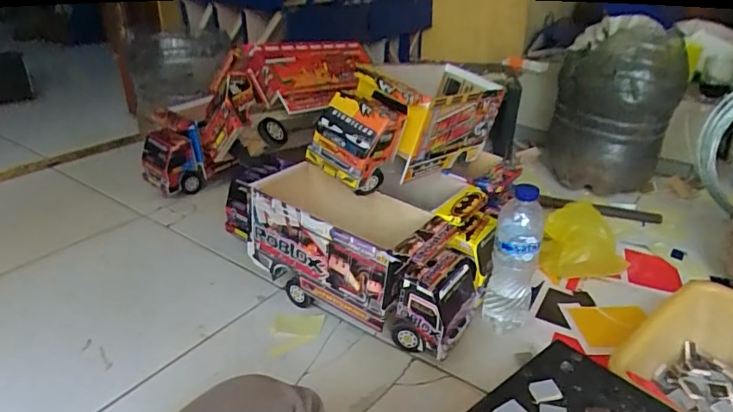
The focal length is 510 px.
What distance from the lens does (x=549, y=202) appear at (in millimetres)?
1124

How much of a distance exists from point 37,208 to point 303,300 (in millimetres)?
699

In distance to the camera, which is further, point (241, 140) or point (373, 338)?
point (241, 140)

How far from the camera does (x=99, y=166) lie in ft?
3.936

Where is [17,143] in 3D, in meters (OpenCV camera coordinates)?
(-0.956, -0.171, 1.417)

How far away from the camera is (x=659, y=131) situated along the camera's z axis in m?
1.092

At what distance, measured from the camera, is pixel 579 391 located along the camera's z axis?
476 millimetres

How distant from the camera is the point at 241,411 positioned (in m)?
0.431

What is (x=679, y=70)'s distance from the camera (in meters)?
1.085

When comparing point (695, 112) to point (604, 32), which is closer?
point (695, 112)

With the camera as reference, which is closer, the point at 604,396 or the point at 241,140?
the point at 604,396

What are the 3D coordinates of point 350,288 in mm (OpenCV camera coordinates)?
(-21, 111, 680)

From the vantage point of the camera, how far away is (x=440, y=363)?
0.674 metres

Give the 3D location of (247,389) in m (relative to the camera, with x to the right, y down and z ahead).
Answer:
(-0.112, 0.172, 0.476)

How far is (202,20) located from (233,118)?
2.052 feet

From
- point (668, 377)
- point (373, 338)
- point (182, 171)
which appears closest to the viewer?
point (668, 377)

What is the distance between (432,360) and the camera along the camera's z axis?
675 millimetres

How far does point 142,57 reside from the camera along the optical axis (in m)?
1.146

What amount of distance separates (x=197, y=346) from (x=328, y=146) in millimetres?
339

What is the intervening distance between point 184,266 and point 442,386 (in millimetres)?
505

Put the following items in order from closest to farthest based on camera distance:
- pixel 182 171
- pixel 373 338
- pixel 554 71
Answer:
1. pixel 373 338
2. pixel 182 171
3. pixel 554 71

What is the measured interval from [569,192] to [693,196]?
29.0 cm

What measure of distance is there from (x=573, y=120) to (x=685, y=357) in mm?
593
